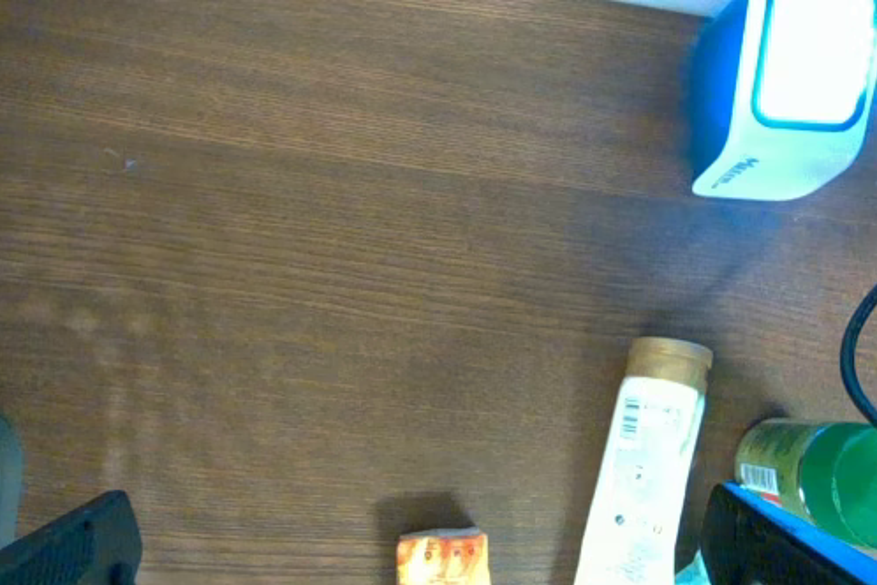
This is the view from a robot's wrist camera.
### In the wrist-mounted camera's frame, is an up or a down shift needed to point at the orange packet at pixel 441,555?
Down, in the camera frame.

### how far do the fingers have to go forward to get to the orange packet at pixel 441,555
The orange packet at pixel 441,555 is 0.165 m ahead.

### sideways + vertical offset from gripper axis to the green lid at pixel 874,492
The sideways and vertical offset from the gripper's axis to the green lid at pixel 874,492 is 0.240 m right and 0.143 m down.

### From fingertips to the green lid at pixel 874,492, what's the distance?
Around 0.321 m to the green lid at pixel 874,492.

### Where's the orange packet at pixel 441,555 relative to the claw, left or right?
Right, judging by the image.

